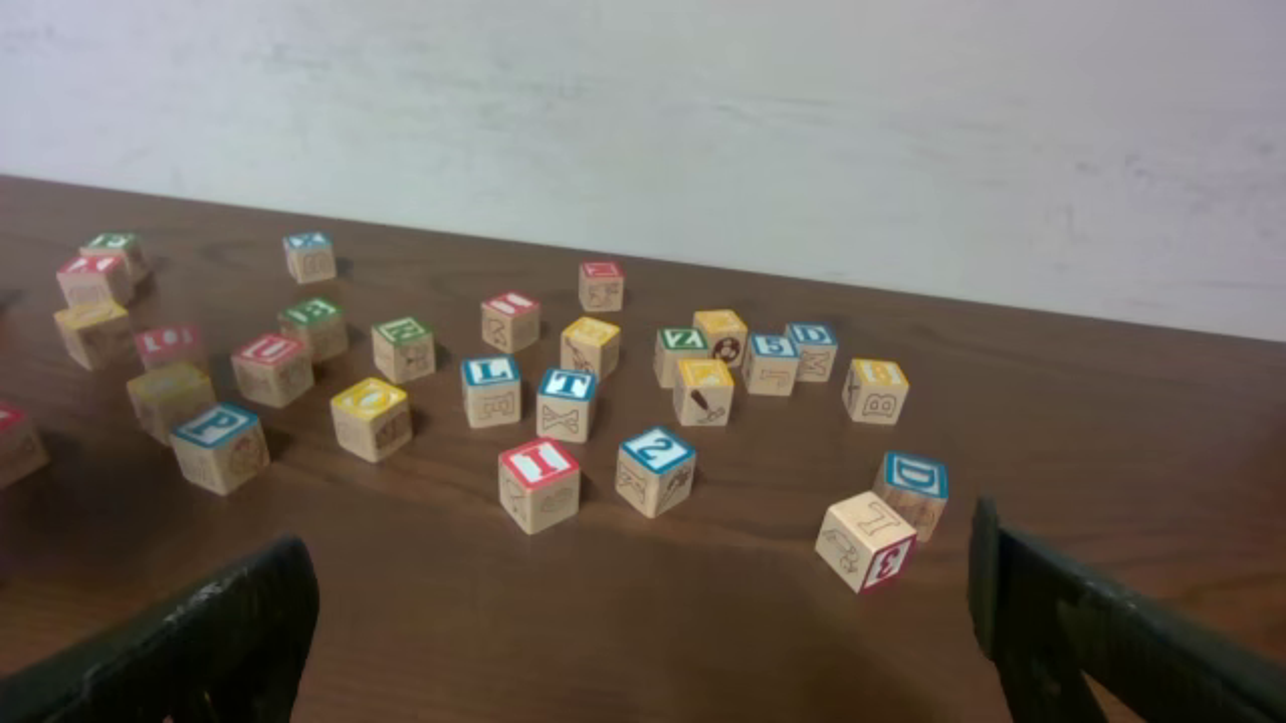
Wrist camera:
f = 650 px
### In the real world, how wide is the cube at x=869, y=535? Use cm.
I'd estimate 4.5 cm.

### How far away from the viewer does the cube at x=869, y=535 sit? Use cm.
Roughly 29.7 cm from the viewpoint.

